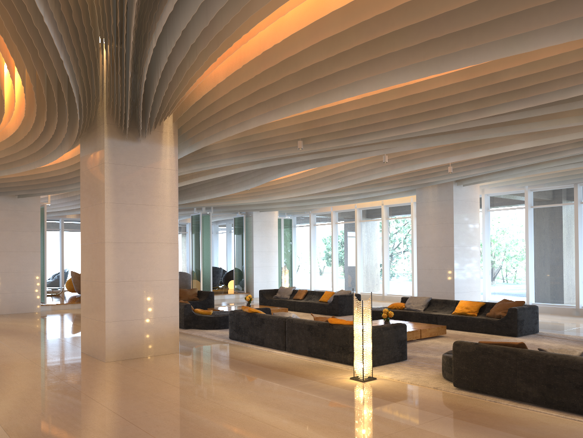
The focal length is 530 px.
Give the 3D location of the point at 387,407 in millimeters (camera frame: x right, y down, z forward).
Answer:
(1025, 2005, 5477)

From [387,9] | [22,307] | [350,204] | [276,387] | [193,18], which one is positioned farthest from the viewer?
[350,204]

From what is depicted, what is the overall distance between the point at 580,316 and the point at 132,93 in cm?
1227

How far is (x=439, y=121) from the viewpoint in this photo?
25.5 ft

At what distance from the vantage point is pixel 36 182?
1454cm

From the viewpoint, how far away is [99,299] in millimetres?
8478

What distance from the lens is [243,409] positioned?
5.52m

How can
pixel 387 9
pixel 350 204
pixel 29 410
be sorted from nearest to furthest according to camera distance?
pixel 387 9 → pixel 29 410 → pixel 350 204

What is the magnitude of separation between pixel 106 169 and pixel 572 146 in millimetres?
8247

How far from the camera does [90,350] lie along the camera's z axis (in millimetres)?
8796

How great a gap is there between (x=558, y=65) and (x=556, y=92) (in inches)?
21.4

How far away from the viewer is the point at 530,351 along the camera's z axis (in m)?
5.51

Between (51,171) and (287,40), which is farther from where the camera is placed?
(51,171)

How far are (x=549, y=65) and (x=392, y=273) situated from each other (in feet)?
44.3

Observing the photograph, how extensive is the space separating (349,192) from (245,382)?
9.97m

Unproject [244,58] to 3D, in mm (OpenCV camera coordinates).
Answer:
(-559, -1905, 6451)

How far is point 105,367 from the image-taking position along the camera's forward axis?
7.83 m

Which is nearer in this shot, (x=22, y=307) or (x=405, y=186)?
(x=405, y=186)

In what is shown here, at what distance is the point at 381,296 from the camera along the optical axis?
62.9 feet

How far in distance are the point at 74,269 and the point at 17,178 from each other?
1088 centimetres

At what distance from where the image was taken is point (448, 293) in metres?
14.1

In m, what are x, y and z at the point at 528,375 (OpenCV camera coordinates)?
(2.51, 1.65, 5.44)
